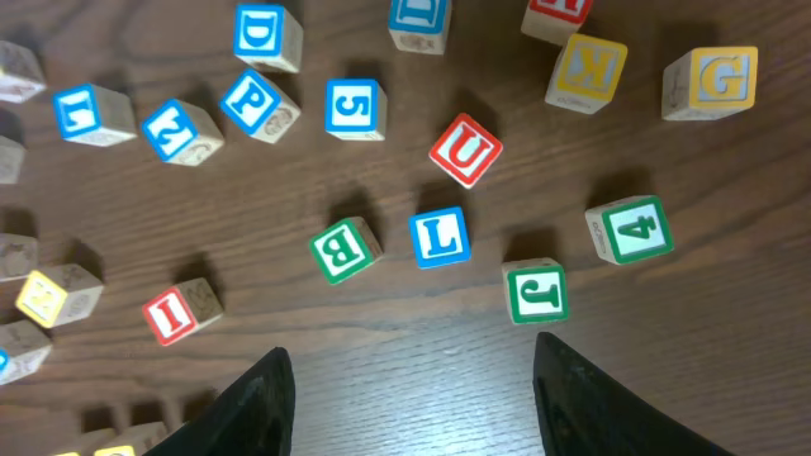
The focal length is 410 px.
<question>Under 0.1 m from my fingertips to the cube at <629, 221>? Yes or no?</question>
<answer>no</answer>
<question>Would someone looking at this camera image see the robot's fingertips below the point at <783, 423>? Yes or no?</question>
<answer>no</answer>
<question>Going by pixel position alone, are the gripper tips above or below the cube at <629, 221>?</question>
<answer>below</answer>
